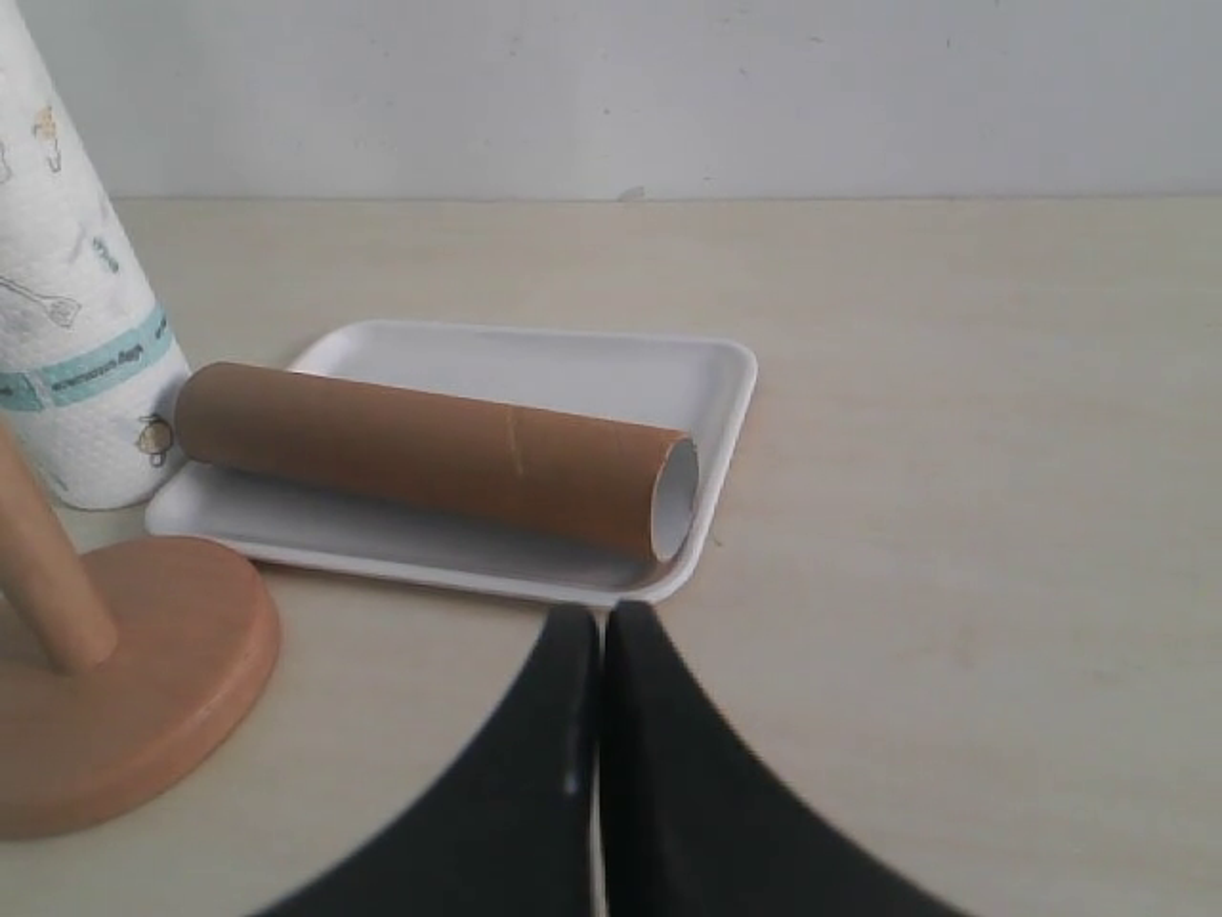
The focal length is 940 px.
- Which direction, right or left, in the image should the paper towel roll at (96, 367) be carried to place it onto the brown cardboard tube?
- right
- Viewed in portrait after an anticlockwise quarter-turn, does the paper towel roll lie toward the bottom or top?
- bottom
